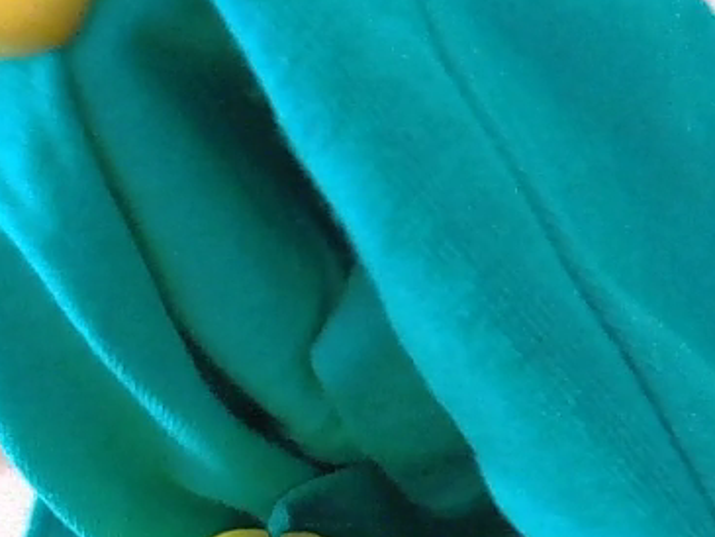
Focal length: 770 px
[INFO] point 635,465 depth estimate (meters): 0.069
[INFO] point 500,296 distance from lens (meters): 0.065
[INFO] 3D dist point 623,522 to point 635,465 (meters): 0.005
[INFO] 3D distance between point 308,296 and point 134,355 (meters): 0.018
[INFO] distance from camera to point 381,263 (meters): 0.065
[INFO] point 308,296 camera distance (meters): 0.077
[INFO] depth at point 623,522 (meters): 0.070
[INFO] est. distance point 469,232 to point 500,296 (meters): 0.006
